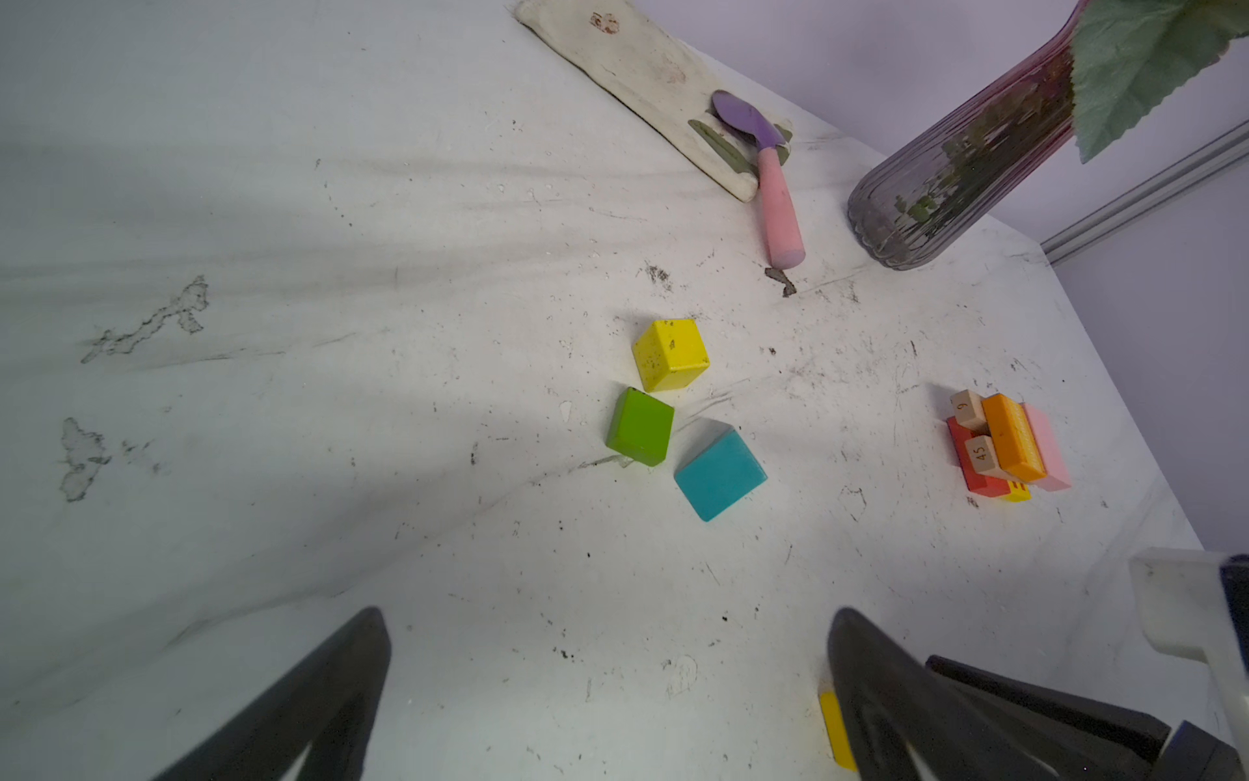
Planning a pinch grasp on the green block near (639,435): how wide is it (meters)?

Looks like 0.032 meters.

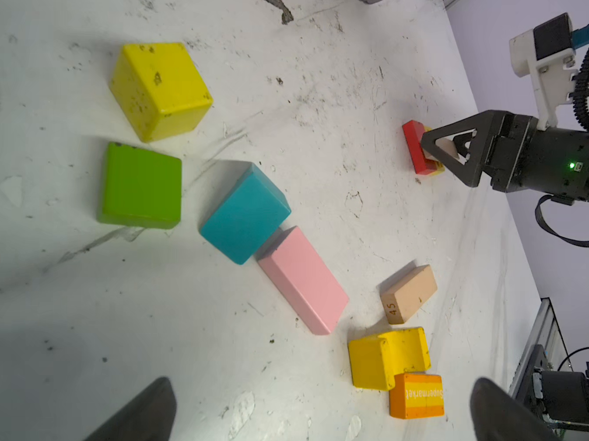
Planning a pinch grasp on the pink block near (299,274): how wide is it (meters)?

Looks like 0.032 meters.

